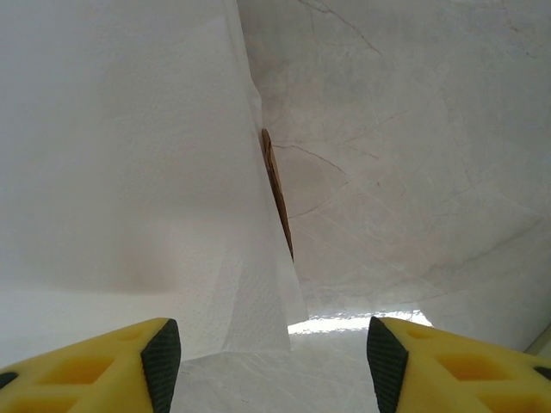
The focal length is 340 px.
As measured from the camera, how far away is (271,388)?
7.60 inches

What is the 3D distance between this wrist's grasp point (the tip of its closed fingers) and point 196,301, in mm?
29

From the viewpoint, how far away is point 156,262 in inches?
4.05

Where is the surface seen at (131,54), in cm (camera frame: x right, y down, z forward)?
(-3.6, -4.0, 8.7)

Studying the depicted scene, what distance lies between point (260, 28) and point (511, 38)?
112 millimetres

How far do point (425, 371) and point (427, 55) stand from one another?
5.45 inches

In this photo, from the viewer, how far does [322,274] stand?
0.176m

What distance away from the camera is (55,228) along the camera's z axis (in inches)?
3.86

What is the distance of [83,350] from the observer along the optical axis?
0.071 meters

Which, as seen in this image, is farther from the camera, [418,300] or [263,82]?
[418,300]

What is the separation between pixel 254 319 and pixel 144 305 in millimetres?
35

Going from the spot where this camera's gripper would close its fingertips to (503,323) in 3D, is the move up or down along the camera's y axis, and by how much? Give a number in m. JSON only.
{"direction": "down", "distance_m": 0.031}

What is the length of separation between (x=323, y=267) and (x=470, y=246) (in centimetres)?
7.9

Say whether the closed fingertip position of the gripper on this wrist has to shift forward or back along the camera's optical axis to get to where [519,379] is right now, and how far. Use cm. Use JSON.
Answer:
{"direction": "back", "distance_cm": 3.4}

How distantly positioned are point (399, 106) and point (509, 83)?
5.2 cm

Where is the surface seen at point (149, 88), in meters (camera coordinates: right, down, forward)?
(-0.032, -0.032, 0.090)

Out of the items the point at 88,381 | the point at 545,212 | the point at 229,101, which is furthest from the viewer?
the point at 545,212

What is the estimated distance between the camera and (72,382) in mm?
69

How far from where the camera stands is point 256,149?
0.327ft

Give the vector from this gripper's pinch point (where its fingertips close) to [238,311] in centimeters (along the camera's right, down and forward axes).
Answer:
(-1.1, -0.2, 1.6)

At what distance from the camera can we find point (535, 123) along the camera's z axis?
0.161 m

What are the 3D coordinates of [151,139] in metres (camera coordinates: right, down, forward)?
(-0.033, -0.019, 0.094)

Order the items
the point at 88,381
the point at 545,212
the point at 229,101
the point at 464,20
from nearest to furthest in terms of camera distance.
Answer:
the point at 88,381 → the point at 229,101 → the point at 464,20 → the point at 545,212

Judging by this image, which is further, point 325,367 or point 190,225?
point 325,367

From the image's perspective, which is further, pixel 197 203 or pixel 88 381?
pixel 197 203

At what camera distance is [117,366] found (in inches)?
2.53
